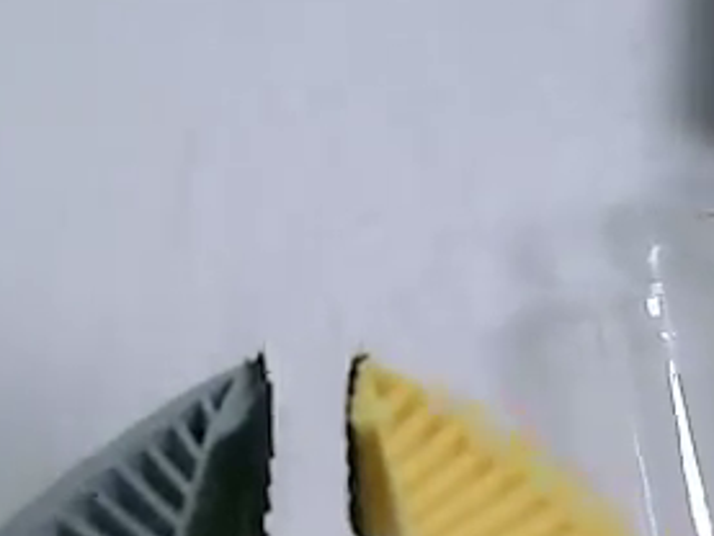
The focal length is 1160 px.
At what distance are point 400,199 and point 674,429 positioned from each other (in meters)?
0.081

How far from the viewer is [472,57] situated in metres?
0.293

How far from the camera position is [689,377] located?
0.244 metres

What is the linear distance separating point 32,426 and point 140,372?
27 millimetres

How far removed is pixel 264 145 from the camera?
0.291 m

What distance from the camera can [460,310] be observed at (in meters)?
0.263

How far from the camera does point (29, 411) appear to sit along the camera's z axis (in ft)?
0.876

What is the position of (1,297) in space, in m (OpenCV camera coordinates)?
(-0.086, 0.007, 0.283)

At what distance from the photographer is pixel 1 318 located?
0.921 feet

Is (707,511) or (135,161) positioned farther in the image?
(135,161)

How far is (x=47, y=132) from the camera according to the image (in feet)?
1.005

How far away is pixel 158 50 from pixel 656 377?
0.158m

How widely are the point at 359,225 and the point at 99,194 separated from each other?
0.069 metres

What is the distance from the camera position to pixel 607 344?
0.252m

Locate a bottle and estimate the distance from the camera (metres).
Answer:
(704,398), 0.242 metres

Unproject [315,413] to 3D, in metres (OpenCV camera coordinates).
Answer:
(-0.009, 0.032, 0.259)
